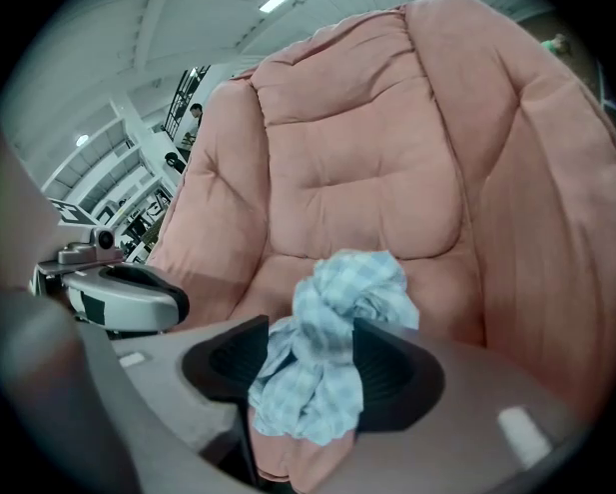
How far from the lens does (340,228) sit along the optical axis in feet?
0.872

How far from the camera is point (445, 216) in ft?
0.541

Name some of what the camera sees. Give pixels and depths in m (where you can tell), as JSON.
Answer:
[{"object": "blue checked cloth", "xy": [342, 293]}, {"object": "seat", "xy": [356, 168], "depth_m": 0.242}]

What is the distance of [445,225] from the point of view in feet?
0.548

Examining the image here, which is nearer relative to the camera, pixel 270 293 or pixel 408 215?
pixel 408 215

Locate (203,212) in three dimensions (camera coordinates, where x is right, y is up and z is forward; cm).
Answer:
(-19.1, 6.2, 23.9)

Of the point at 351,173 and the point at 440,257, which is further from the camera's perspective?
the point at 351,173

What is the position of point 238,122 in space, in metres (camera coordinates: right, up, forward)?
(-0.156, 0.276, 0.261)

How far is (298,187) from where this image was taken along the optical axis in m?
0.291

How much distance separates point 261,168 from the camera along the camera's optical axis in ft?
0.988

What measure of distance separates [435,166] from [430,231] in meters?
0.095

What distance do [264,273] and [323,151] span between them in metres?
0.262

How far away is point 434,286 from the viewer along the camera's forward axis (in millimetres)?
158

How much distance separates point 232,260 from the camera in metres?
0.253

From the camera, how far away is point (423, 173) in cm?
17.3

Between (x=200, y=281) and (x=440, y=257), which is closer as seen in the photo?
(x=440, y=257)

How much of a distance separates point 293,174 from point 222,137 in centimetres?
18.1

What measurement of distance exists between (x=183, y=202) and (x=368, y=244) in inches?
14.05
